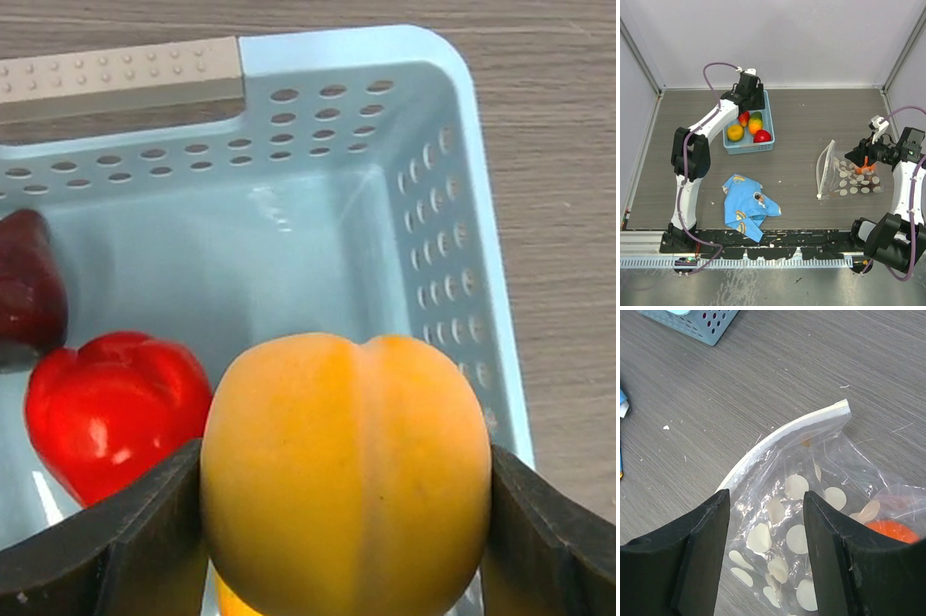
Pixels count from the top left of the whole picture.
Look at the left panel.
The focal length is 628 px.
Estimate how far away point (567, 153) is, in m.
0.273
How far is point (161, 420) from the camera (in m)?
0.194
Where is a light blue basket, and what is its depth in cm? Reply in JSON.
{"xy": [319, 209], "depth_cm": 25.5}
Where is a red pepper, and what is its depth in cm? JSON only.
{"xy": [112, 406], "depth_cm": 19.2}
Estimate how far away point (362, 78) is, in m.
0.182
